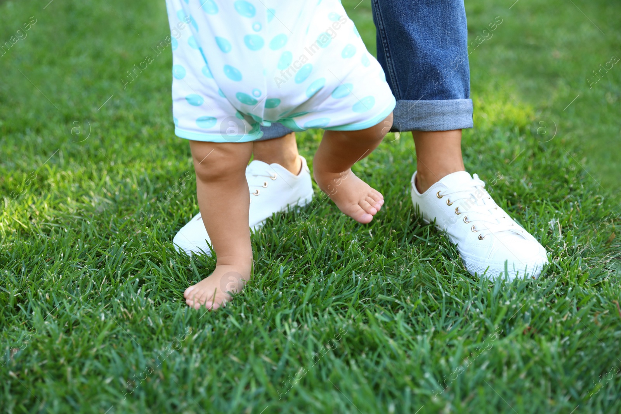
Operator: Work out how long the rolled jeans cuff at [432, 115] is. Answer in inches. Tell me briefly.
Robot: Taking its longest dimension, the rolled jeans cuff at [432, 115] measures about 5.1 inches.
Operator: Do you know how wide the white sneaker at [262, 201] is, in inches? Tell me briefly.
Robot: The physical width of the white sneaker at [262, 201] comes out to 3.9 inches.
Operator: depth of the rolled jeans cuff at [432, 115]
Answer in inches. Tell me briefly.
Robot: The rolled jeans cuff at [432, 115] appears at a camera distance of 43.8 inches.
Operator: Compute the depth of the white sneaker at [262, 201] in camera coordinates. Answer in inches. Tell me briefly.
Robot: The distance between the lens and the white sneaker at [262, 201] is 46.3 inches.
